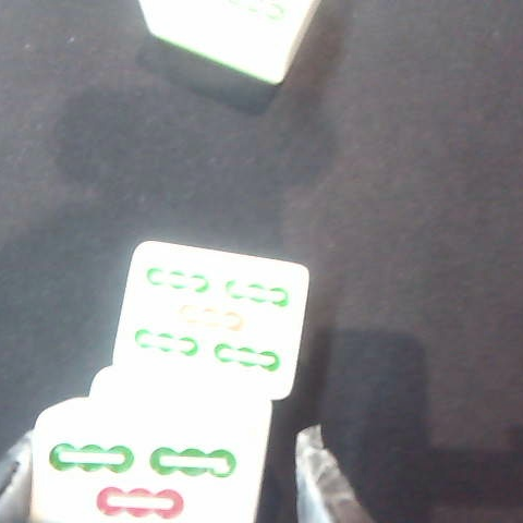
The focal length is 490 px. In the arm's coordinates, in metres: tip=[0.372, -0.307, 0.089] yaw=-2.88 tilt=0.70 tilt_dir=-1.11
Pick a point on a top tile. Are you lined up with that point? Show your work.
Top tile: pixel (151, 462)
Spot straight below the gripper: (166, 460)
Offset right in the image ~ -0.003 m
Offset up in the image ~ -0.001 m
Image right, in the arm's axes = (cos(yaw), sin(yaw)) = (cos(-2.88), sin(-2.88)) = (-0.966, -0.259)
Image up, in the arm's axes = (-sin(yaw), cos(yaw)) = (0.259, -0.966)
Move = offset right * image right + offset up * image up = -0.003 * (-0.966, -0.259) + (-0.001) * (0.259, -0.966) = (0.003, 0.002) m
Goal = tip + move = (0.372, -0.307) + (0.003, 0.002) = (0.375, -0.305) m
Length of the move = sqrt(0.003**2 + 0.002**2) = 0.004 m
Lined up (within 0.02 m)? 0.004 < 0.02, so yes
